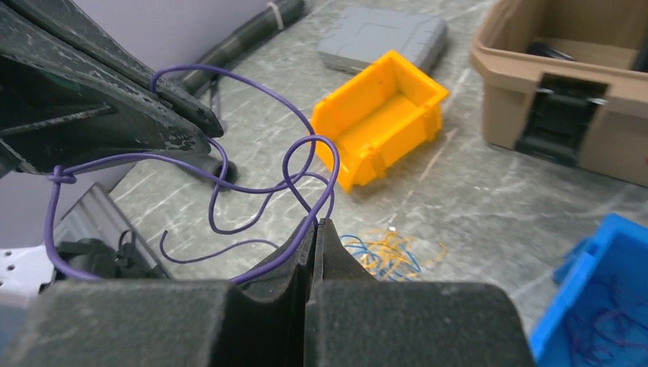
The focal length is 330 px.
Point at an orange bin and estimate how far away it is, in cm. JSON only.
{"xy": [377, 116], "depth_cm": 52.8}
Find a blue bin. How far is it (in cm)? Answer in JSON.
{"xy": [590, 332], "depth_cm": 32.6}
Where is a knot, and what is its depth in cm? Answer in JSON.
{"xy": [59, 177], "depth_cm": 14.2}
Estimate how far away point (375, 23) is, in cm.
55.9
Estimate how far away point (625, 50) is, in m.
0.435
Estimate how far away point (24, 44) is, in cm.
10.7
